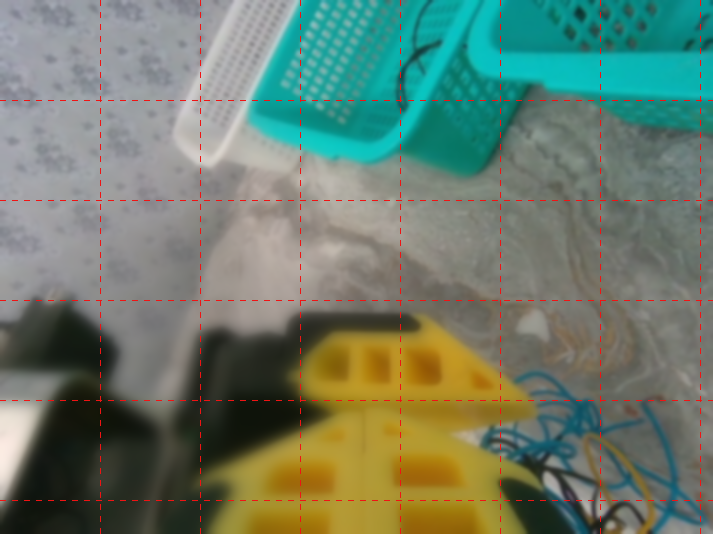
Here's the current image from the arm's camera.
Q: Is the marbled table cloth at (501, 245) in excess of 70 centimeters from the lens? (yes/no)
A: no
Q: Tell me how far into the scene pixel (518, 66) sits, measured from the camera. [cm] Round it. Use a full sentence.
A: The depth of pixel (518, 66) is 19 centimeters.
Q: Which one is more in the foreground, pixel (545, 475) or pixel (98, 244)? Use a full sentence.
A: The nearer to the camera, of pixel (545, 475) and pixel (98, 244), is pixel (545, 475).
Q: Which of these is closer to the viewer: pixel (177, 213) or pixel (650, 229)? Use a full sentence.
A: Between pixel (177, 213) and pixel (650, 229), the lens is nearest to pixel (650, 229).
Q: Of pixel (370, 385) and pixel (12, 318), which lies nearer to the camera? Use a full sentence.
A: Weighing pixel (370, 385) against pixel (12, 318) for camera distance, the nearer is pixel (370, 385).
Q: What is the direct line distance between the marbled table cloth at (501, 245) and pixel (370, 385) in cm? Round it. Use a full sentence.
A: Measured in 3D, the distance from the marbled table cloth at (501, 245) to pixel (370, 385) is 20 centimeters.
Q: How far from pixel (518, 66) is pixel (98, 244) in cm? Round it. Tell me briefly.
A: Straight-line distance, pixel (98, 244) to pixel (518, 66): 61 centimeters.
